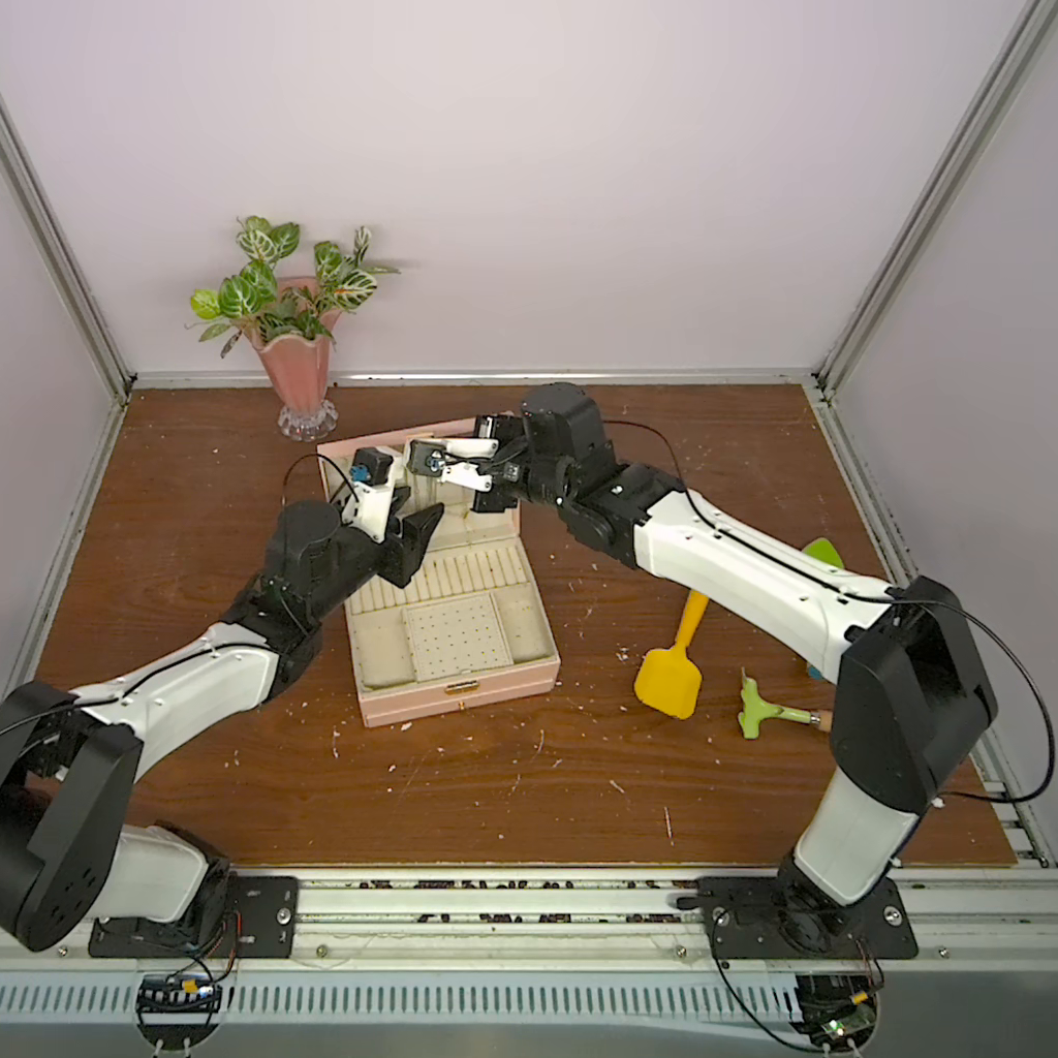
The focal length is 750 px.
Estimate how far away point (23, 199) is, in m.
0.984
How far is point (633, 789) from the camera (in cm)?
83.3
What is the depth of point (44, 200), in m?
1.012
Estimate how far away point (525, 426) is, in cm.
67.1
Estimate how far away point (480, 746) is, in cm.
86.0
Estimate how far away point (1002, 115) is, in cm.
89.2
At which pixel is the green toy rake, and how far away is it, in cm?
(749, 722), 86.5 cm
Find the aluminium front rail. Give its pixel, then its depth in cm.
(365, 915), 76.9 cm
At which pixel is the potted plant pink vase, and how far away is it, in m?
(290, 321), 1.034 m
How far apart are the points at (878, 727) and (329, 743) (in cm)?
59.0
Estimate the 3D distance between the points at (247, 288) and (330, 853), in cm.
65.3
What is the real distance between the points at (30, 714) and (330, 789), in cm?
45.7
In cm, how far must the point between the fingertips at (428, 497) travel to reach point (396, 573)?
10.7
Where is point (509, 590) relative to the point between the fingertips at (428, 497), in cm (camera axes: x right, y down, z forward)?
9.9, 11.8, 6.7
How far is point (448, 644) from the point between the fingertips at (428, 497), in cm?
17.3
